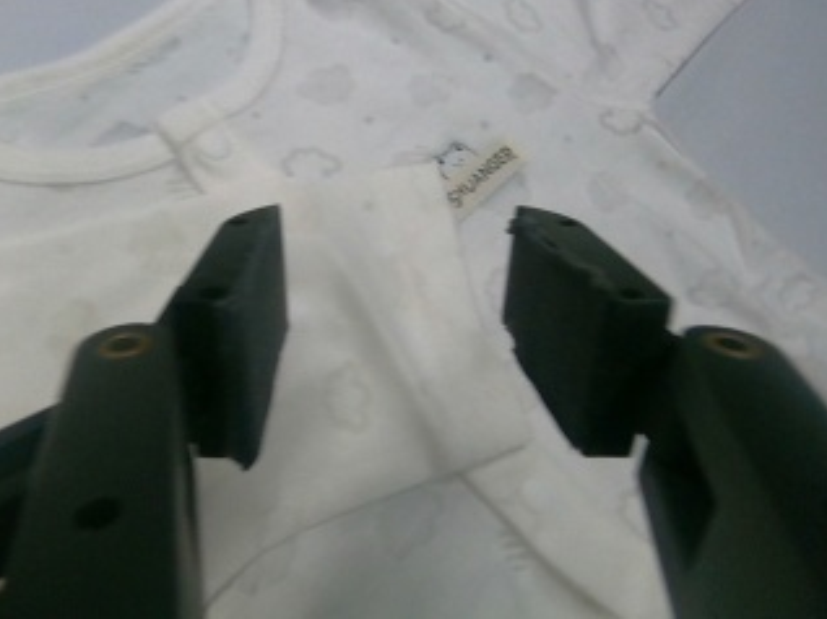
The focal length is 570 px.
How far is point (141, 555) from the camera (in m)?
0.05
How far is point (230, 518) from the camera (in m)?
0.13
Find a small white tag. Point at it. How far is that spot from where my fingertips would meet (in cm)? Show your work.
Where the fingertips would meet: at (383, 282), depth ≈ 10.8 cm
Small white tag: at (474, 170), depth ≈ 18.0 cm
Ahead = object depth - fingertip depth = 18.0 - 10.8 = 7.2 cm
Right of the fingertips ≈ 3.2 cm
Down from the fingertips ≈ -3.9 cm
Total distance = √(ahead² + right² + down²) = √(7.2² + 3.2² + (-3.9)²) = 8.8 cm
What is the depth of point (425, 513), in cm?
14.3
